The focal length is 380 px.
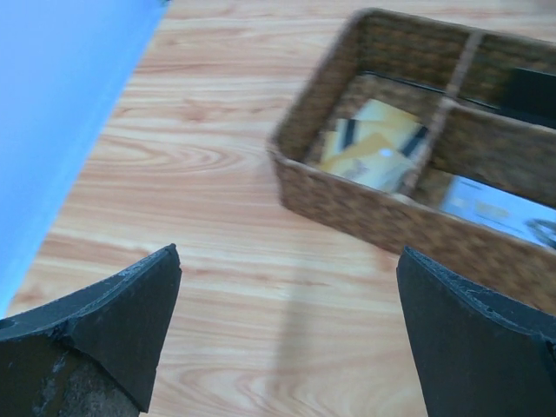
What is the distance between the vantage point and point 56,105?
43.1 cm

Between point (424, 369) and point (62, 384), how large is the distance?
0.101m

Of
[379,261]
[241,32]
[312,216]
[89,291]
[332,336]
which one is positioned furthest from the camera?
[241,32]

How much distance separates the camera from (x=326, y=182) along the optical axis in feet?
0.862

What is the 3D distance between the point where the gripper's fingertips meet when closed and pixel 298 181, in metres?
0.137

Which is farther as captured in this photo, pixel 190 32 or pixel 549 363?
pixel 190 32

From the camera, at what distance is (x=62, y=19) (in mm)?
428

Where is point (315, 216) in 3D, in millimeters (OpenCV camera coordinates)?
(32, 7, 319)

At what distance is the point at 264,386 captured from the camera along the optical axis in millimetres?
269

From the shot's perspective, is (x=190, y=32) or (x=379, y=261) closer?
(x=379, y=261)

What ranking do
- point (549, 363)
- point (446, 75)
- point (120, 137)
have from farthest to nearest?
1. point (120, 137)
2. point (446, 75)
3. point (549, 363)

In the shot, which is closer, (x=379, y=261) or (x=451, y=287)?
(x=451, y=287)

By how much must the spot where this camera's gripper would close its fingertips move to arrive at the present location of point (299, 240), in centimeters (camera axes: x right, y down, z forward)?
(1.4, 0.9, 17.6)

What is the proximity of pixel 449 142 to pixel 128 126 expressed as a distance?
13.34 inches

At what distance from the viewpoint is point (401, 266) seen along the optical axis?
0.471ft

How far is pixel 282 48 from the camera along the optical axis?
0.458 metres

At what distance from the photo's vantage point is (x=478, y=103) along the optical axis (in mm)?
358

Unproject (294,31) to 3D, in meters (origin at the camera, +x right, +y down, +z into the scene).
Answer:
(0.020, -0.221, 0.470)

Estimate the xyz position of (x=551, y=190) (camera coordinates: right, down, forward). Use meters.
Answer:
(0.216, -0.014, 0.286)

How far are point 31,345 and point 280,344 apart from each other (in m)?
0.237

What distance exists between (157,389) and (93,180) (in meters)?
0.228

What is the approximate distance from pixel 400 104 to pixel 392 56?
0.048m

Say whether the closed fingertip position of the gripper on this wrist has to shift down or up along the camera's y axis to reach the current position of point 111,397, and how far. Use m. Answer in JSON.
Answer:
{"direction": "down", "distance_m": 0.028}

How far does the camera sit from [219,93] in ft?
1.426

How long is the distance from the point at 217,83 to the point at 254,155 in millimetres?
122

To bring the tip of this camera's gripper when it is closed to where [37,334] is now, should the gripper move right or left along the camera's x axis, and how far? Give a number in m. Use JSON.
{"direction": "left", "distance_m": 0.047}

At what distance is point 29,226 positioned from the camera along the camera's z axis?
398 mm
